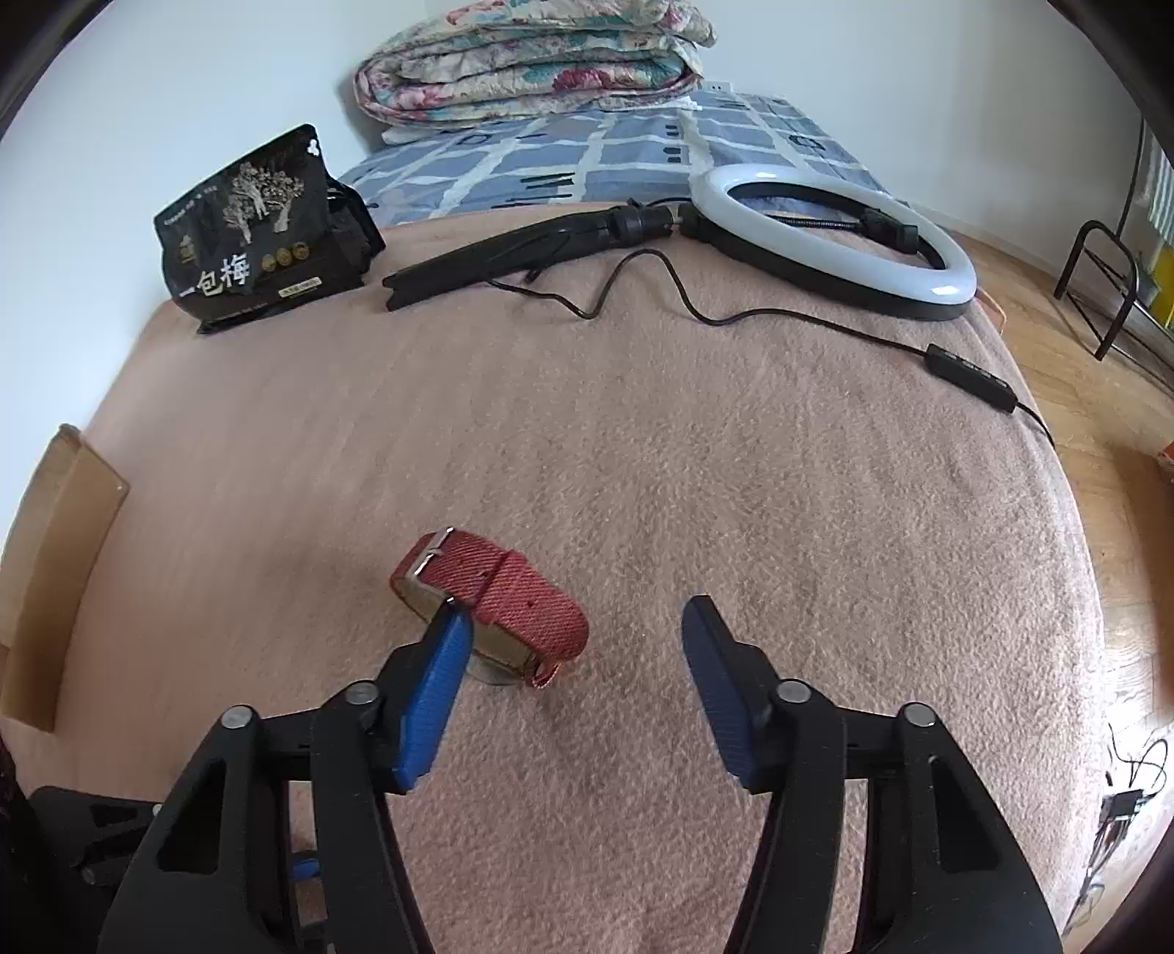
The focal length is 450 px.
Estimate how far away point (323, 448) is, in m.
0.217
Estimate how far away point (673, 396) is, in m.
0.205
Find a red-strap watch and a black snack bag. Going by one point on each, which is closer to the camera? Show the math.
Red-strap watch: pixel (489, 602), depth ≈ 11.5 cm
Black snack bag: pixel (257, 235), depth ≈ 26.7 cm
Comparison: 11.5 < 26.7
Answer: red-strap watch
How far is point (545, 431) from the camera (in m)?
0.203
